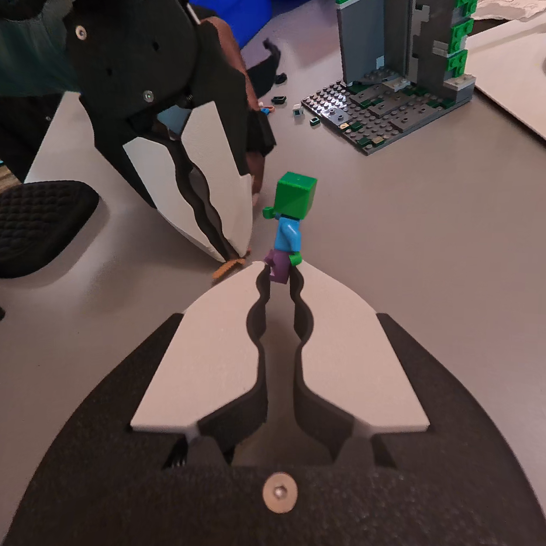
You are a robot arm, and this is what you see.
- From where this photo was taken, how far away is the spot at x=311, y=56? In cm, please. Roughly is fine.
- 39 centimeters or so.
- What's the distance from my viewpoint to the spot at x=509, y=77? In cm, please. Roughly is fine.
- I'd estimate 24 centimeters.
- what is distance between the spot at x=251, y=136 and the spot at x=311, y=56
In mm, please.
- 280 millimeters
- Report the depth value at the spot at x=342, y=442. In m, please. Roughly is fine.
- The depth is 0.07 meters.
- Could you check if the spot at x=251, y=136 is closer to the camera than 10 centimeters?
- no
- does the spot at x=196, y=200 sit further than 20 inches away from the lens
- no
